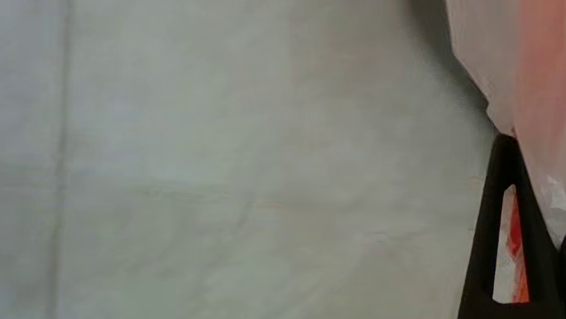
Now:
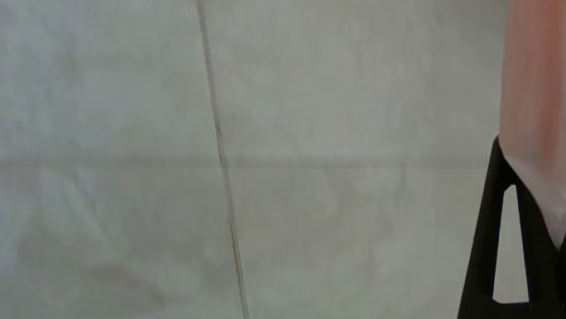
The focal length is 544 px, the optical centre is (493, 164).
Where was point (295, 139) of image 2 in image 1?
[143, 166]
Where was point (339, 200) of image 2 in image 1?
[177, 226]
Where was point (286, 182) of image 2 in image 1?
[125, 205]
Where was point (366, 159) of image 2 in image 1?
[211, 192]
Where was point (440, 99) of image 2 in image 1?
[291, 147]
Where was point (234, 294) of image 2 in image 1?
[42, 311]
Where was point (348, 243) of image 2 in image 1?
[179, 268]
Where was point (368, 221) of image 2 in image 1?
[203, 249]
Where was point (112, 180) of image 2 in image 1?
out of view
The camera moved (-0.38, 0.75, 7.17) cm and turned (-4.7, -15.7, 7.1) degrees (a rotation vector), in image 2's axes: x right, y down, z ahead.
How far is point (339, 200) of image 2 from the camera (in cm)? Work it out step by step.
Match in image 1: (177, 226)
Lens distortion: small
Corrected for the turn = (177, 226) rotated by (4.7, 15.7, -7.1) degrees = (360, 202)
Disparity in x = 360 - 339 = 21 px
Pixels from centre = 360 - 493 = -133 px
Depth = (focal length * move right - pixels from centre * move ahead) / disparity = (544 * (-0.38) - (-133) * 7.17) / 21 = (-206.72 - (-953.61)) / 21 = 746.89 / 21 = 35.6 cm
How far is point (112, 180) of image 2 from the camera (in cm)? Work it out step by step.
Match in image 1: out of view, so can't triangulate
Depth ≈ 34.0 cm
